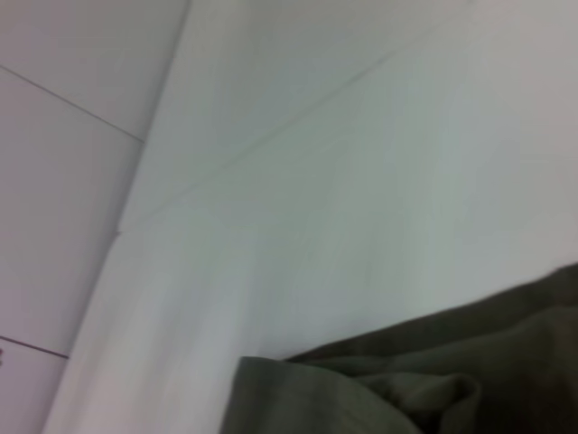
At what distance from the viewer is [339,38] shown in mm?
520

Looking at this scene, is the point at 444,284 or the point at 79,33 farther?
the point at 79,33

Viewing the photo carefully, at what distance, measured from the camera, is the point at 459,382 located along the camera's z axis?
0.242 meters

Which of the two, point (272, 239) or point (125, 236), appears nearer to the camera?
point (272, 239)

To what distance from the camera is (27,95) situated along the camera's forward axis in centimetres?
88.1

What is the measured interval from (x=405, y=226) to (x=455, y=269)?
0.178 feet

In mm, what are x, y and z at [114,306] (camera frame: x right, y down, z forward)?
(-242, 117, 742)

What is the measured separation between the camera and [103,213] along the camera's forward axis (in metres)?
0.920

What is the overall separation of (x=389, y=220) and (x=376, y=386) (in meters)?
0.109

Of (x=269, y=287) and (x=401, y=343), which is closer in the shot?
(x=401, y=343)

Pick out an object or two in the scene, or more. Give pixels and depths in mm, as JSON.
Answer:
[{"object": "shirt", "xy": [433, 390], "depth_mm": 247}]

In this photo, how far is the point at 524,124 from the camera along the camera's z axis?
29.4cm

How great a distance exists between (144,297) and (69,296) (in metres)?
0.261

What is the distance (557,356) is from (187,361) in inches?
13.77

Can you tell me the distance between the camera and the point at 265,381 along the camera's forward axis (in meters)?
0.370

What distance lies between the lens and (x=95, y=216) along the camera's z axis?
0.910 meters

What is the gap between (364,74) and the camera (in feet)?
1.486

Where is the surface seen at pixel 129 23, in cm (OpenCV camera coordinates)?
(-30.3, -36.2, 101.8)
